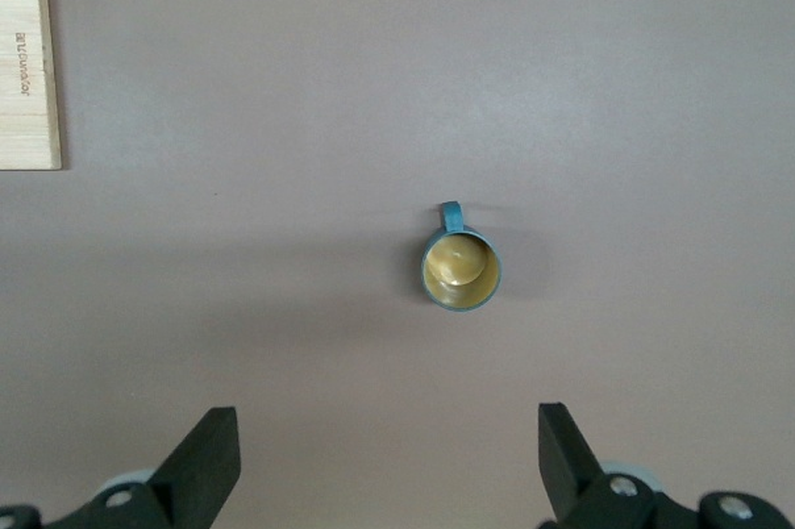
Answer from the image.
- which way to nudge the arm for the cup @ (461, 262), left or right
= right
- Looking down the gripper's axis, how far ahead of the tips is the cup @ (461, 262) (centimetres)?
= 43.5
